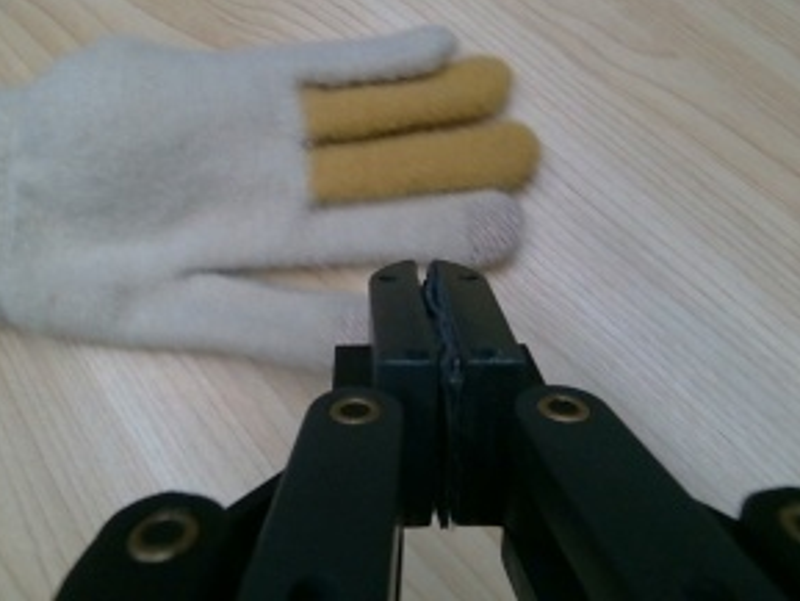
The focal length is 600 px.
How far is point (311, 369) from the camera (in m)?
0.163
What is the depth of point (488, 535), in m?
0.145
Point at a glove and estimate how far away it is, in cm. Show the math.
Location: (95, 195)
Edges: (186, 51), (197, 347)
Size in the image = √((197 - 186)² + (347 - 51)²) = 296 px
True size ≈ 9.0 cm
Distance from the camera = focal length × true size / size in the image = 600 × 9.0 / 296 = 18.2 cm
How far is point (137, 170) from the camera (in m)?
0.170
